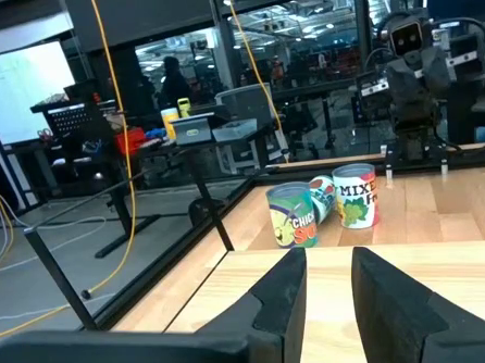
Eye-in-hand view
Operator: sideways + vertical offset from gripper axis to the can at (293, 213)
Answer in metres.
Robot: 0.014 meters left, 0.127 meters down
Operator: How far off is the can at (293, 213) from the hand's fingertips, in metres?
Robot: 0.374 meters
